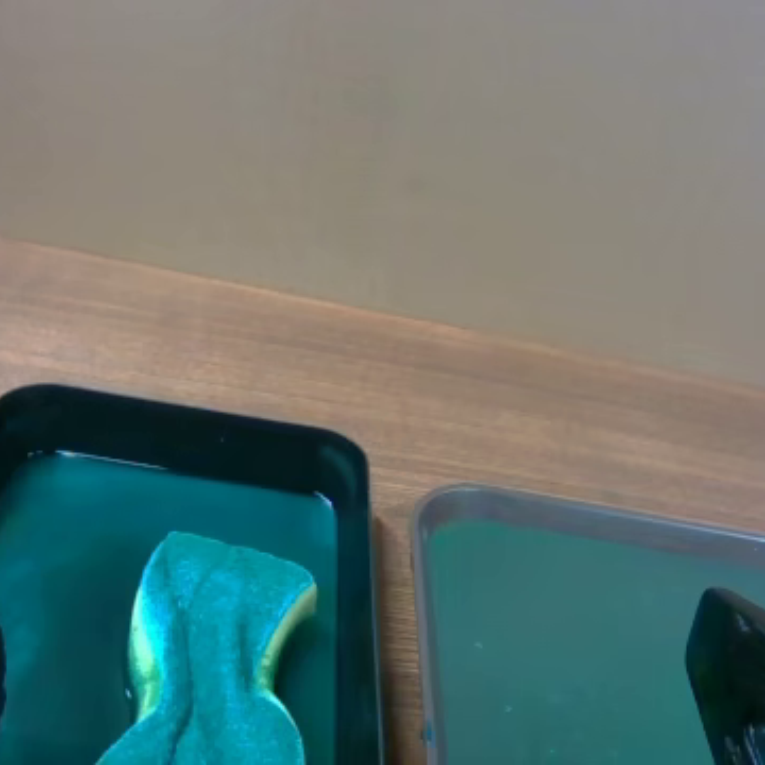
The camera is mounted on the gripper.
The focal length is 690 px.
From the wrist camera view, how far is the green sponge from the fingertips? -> The gap is 18.3 cm.
